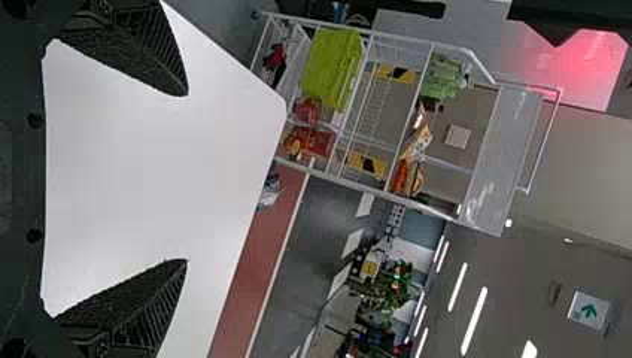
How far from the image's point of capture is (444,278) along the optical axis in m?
9.499

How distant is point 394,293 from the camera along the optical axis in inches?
355.52

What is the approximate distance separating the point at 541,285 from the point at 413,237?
6613mm

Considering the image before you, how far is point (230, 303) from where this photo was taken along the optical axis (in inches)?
101.96

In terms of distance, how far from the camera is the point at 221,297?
562 mm

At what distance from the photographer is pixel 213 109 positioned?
0.386 m

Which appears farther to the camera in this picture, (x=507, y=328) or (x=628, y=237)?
(x=507, y=328)

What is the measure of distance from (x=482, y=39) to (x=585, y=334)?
8.693 ft

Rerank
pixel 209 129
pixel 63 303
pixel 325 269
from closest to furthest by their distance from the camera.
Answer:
pixel 63 303
pixel 209 129
pixel 325 269

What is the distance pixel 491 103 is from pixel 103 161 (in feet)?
7.061

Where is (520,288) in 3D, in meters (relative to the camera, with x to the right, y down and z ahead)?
(2.802, 1.521, 4.377)

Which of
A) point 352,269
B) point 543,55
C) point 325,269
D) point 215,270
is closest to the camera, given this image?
point 215,270

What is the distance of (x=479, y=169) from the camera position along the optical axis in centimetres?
153.9

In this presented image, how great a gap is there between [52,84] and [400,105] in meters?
2.131

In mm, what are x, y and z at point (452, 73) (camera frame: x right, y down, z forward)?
(603, -460, 1424)

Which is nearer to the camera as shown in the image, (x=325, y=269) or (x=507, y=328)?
(x=507, y=328)

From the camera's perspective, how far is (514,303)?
14.355ft

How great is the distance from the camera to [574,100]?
1.855m

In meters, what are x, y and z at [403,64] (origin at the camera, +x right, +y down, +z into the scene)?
(0.554, -0.717, 2.049)

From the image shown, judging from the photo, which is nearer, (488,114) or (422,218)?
(488,114)

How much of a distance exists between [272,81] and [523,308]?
426.3cm

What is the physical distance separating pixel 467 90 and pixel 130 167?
212.4 cm

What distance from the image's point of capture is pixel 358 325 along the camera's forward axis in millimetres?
8935
